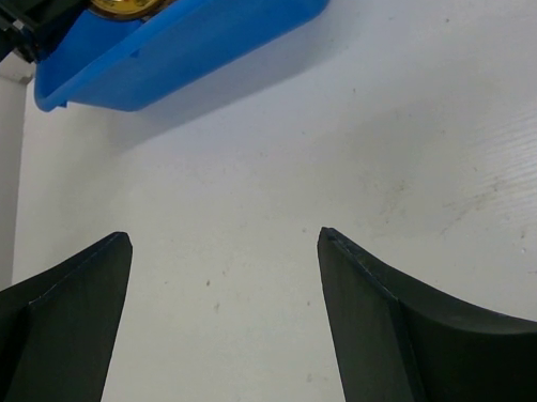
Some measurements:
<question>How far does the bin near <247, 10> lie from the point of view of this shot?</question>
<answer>~15.2 in</answer>
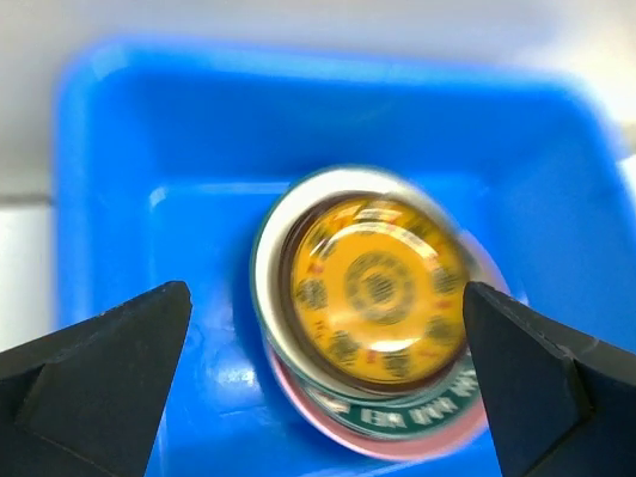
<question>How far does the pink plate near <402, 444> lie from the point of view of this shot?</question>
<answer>~12.7 in</answer>
